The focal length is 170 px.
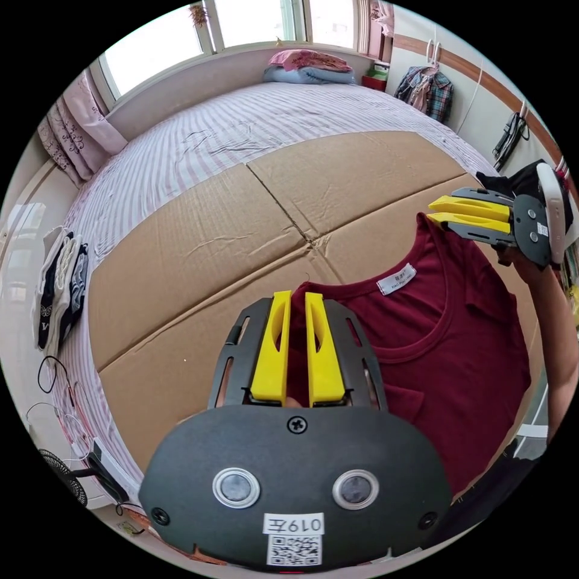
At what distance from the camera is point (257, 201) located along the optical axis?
0.238m

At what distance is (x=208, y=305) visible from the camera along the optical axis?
196 mm

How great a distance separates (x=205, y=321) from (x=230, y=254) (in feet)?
0.307

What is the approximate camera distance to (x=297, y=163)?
10.30 inches

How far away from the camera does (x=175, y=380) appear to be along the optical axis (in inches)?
6.69

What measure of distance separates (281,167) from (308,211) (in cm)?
12.3

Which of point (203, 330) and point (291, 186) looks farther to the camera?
point (291, 186)

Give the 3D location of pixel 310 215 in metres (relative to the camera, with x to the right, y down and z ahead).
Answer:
(0.025, -0.110, 0.226)

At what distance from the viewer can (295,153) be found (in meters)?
0.271

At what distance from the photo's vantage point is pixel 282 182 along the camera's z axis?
0.248m

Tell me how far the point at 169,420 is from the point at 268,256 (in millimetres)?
263

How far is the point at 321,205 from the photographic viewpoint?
9.04 inches

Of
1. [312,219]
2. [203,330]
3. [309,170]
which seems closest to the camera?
[203,330]

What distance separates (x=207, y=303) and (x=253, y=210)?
0.491 feet

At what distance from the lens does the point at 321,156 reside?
265 millimetres

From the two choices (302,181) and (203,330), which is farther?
(302,181)

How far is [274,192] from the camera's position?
241mm

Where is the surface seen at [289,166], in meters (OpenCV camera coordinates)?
(-0.005, -0.228, 0.260)

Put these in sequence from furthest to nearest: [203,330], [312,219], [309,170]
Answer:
[309,170] > [312,219] > [203,330]

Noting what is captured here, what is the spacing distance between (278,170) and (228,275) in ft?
0.688

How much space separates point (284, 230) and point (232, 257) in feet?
0.259

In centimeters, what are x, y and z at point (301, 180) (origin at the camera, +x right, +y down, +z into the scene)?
(1.4, -18.6, 24.8)
